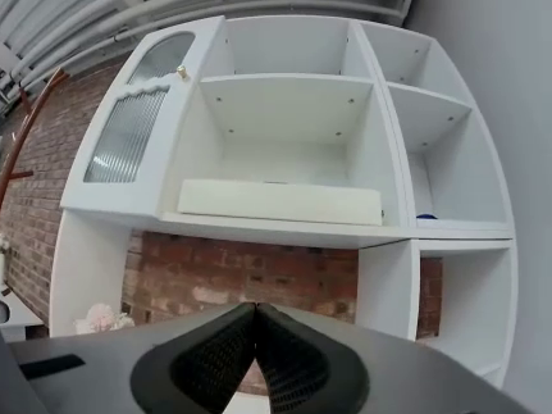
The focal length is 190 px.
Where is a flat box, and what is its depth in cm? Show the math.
Position in the image: (281, 203)
Edge pixels: (279, 221), (281, 183)
Apparent span = √((281 - 279)² + (221 - 183)²) = 38 px
Real span ≈ 5.7 cm
Distance from the camera = focal length × real span / apparent span = 190 × 5.7 / 38 = 28.5 cm
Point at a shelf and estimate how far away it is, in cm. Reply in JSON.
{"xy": [267, 230], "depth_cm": 28.3}
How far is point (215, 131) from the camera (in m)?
0.50
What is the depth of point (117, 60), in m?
1.04
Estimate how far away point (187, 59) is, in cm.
38.8
